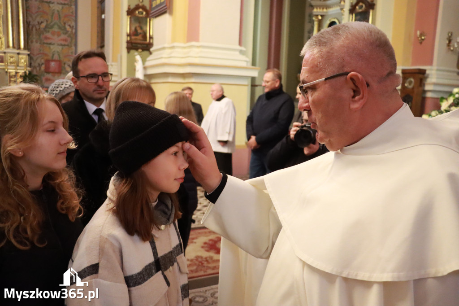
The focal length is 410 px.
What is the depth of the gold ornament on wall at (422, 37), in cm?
727.7
